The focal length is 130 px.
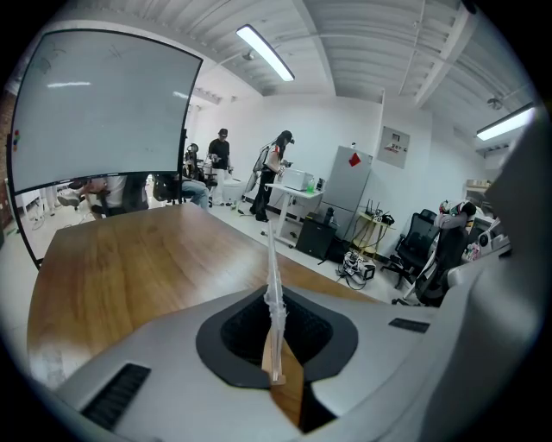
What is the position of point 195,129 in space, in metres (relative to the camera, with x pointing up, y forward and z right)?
(3.410, 4.009, -3.009)

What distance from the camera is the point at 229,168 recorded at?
9.164ft

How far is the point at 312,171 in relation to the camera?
2468 millimetres

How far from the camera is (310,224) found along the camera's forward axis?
1.642 meters

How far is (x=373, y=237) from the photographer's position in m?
1.968

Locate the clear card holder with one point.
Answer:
(273, 260)

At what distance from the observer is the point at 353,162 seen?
63.50 inches

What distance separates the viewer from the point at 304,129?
235.7cm

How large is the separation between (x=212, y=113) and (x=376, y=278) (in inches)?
238.00

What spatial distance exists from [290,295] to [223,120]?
4721mm

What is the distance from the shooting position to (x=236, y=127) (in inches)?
123.36

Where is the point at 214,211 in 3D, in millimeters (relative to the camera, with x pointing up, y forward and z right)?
(142, 2426, -1161)

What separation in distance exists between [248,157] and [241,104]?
1.721 meters

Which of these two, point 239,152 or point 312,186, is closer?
point 312,186

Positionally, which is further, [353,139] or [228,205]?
[228,205]

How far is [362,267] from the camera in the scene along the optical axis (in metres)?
1.261

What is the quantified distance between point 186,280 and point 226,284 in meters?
0.082

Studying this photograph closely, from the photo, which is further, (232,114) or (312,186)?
(232,114)
